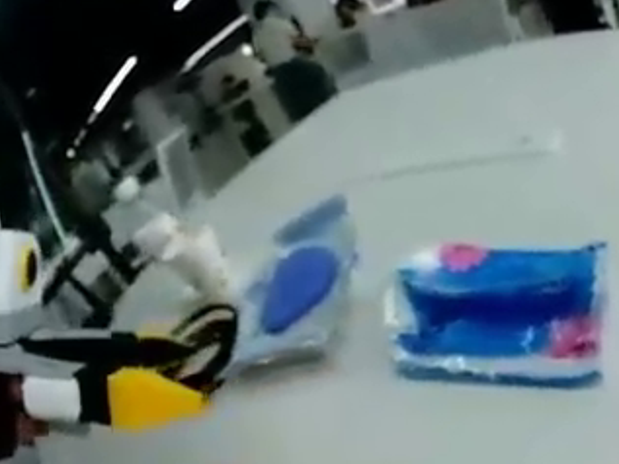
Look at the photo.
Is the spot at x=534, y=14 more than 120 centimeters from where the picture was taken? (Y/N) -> Y
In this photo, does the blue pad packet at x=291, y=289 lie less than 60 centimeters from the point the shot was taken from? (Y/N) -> Y
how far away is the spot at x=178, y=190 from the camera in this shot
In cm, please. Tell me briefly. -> The spot at x=178, y=190 has a depth from the camera of 159.3 centimeters.
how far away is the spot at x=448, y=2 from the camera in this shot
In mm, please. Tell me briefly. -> From the viewpoint of this photo, the spot at x=448, y=2 is 972 millimeters away.
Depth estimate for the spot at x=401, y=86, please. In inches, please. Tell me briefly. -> The depth of the spot at x=401, y=86 is 35.4 inches.
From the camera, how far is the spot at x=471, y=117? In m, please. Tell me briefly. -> The spot at x=471, y=117 is at a depth of 0.529 meters.
